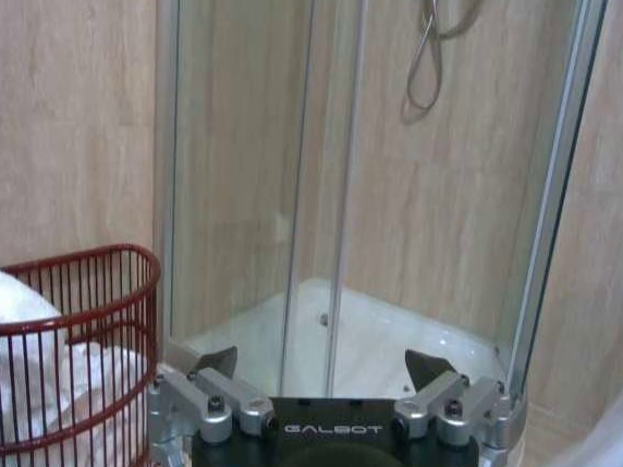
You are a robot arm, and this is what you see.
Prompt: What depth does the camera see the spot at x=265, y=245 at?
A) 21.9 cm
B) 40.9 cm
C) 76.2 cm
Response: C)

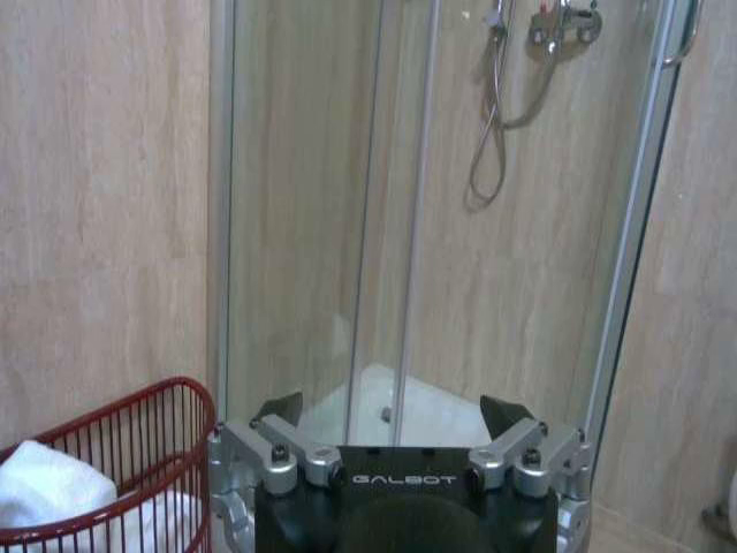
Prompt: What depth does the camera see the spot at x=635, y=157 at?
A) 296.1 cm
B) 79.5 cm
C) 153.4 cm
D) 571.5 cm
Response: B)

